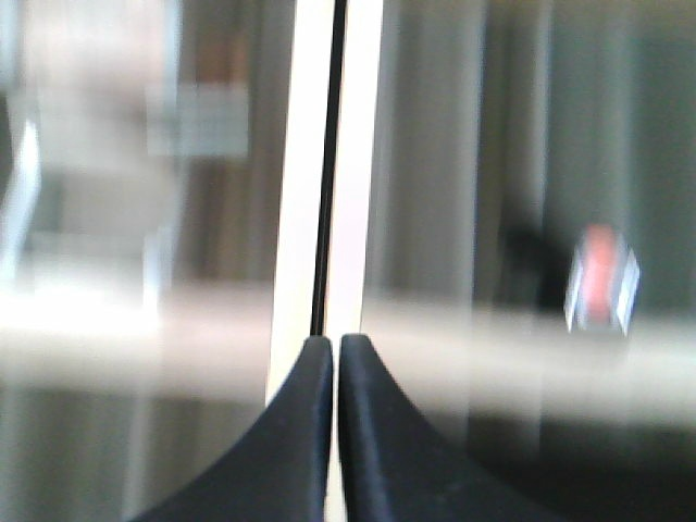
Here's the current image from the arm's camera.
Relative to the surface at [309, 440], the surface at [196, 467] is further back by 0.576 metres.
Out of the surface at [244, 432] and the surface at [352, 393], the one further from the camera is the surface at [244, 432].
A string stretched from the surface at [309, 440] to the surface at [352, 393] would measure 0.021 metres.
